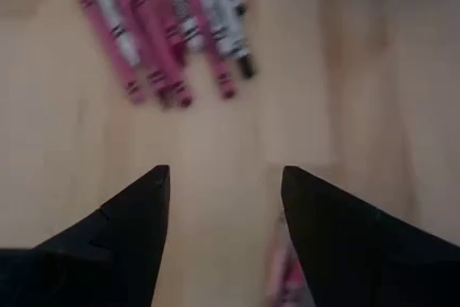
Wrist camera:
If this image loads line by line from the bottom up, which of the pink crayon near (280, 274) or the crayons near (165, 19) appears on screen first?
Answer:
The pink crayon
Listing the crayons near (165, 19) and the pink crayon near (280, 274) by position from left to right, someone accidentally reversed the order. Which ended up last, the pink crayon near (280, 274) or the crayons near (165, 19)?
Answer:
The crayons
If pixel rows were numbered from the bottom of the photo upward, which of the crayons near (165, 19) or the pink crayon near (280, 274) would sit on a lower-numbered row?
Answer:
The pink crayon
